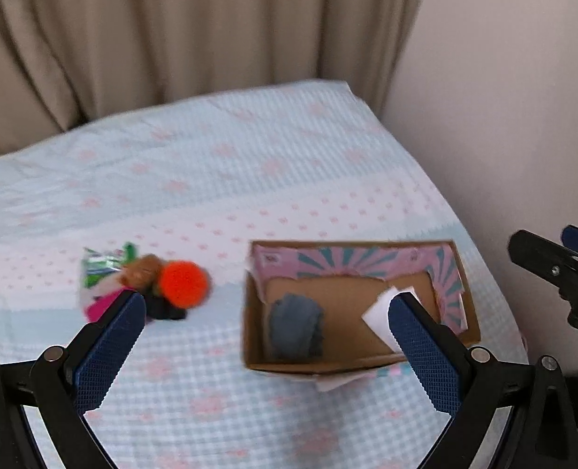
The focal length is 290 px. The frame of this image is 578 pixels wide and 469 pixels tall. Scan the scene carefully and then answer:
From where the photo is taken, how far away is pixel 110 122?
667 mm

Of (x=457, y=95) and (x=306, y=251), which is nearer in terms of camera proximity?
(x=306, y=251)

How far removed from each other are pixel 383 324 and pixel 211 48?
2.631ft

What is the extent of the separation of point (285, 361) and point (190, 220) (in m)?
0.33

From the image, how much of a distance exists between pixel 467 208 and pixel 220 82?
31.33 inches

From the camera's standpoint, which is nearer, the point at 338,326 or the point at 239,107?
the point at 338,326

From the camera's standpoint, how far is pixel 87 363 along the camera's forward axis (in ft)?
0.20

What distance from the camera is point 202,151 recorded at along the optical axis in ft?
2.11

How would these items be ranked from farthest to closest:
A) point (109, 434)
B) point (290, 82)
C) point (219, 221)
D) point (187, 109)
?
1. point (290, 82)
2. point (187, 109)
3. point (219, 221)
4. point (109, 434)

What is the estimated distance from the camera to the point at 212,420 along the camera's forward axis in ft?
1.12

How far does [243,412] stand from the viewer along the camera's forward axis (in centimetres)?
35.2

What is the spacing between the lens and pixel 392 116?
88.6cm

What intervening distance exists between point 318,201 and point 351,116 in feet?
1.04

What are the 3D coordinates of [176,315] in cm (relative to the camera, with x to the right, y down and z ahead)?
(-17.4, 13.0, 41.7)

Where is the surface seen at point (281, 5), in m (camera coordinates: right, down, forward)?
(-0.008, -0.626, 0.611)

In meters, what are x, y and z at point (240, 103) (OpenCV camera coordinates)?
(-0.126, -0.348, 0.705)

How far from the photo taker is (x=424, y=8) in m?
0.55

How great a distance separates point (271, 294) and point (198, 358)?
15.3 centimetres

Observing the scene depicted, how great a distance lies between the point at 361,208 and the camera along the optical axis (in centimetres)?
57.4

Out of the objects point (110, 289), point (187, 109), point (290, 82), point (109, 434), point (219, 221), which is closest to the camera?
point (109, 434)

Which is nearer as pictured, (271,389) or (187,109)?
(271,389)

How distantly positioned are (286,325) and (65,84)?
2.907 ft

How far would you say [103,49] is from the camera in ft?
1.75
